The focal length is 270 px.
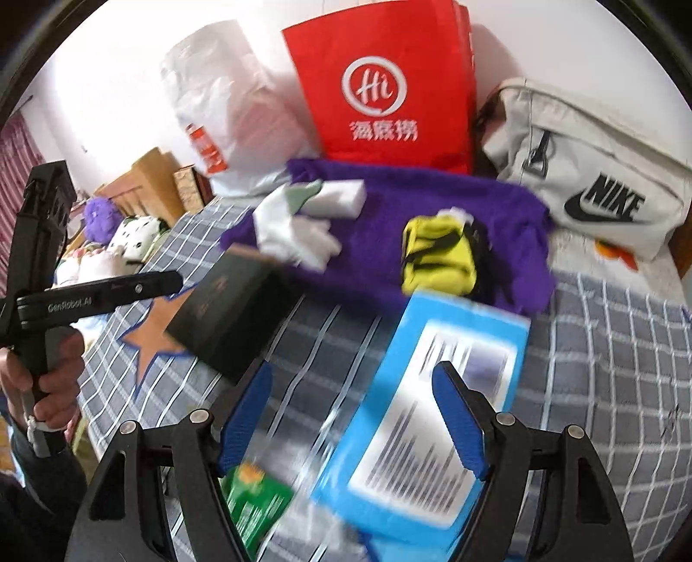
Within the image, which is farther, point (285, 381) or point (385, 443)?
point (285, 381)

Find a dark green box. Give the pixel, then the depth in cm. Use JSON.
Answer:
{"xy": [234, 307], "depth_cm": 21.1}

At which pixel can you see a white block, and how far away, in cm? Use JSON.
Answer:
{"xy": [342, 199], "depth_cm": 31.7}

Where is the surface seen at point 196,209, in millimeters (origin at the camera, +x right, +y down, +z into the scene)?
(-539, -296, 777)

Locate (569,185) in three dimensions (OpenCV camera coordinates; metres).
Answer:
(0.255, -0.128, 0.214)

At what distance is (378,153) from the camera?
0.339 meters

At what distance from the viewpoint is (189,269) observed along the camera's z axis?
36.4 cm

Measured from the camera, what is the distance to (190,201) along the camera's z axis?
76.7 cm

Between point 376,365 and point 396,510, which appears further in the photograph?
point 376,365

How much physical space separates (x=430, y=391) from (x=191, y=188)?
917 mm

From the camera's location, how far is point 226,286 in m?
0.225

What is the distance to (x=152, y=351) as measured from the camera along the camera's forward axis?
0.911 feet

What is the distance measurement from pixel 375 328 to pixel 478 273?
10.5 cm

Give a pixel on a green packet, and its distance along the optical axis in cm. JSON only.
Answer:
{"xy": [255, 506], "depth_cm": 15.3}

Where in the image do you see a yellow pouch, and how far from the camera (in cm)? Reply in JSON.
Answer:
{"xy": [437, 255], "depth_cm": 23.3}

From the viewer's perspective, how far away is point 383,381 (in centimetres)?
15.3

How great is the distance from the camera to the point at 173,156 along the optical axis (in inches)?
27.30

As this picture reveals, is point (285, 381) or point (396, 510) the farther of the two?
point (285, 381)

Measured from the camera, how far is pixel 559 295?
0.687ft

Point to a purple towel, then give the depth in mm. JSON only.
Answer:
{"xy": [433, 203], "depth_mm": 319}

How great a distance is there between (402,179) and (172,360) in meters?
0.380

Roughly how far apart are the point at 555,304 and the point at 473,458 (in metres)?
0.220

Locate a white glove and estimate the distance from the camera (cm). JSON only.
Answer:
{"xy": [294, 229], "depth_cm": 26.5}
